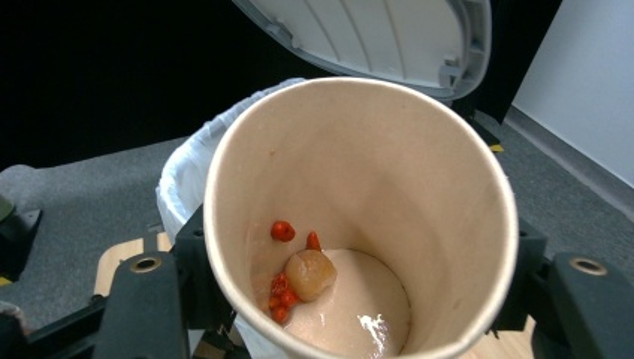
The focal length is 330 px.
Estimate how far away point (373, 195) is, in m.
0.13
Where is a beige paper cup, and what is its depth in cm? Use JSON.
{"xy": [349, 159], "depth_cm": 12.3}
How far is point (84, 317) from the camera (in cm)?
6.4
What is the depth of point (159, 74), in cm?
115.9
